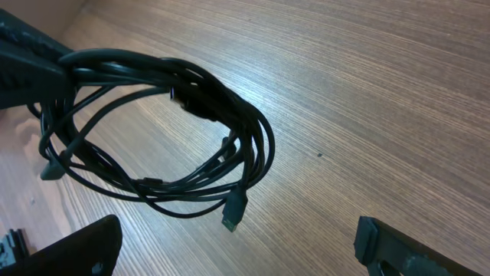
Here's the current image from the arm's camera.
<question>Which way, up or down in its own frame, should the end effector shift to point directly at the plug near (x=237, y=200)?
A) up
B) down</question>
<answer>B)</answer>
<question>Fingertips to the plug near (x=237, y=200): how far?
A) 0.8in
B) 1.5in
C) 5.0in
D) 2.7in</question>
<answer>D)</answer>
